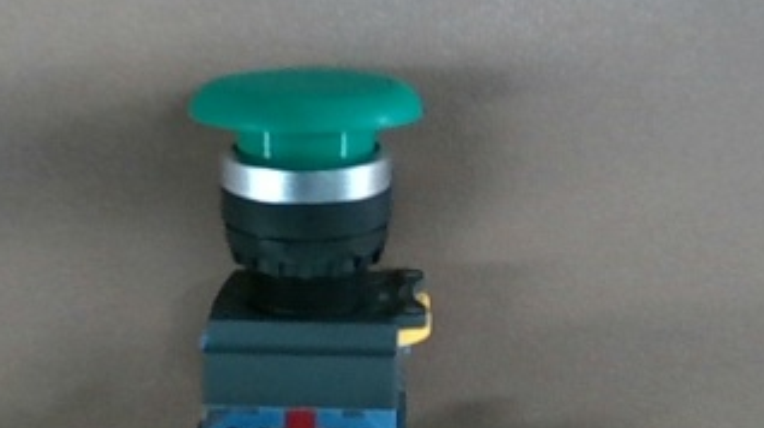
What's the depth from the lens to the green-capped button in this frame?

Roughly 15.4 cm

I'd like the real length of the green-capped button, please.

Roughly 3.7 cm

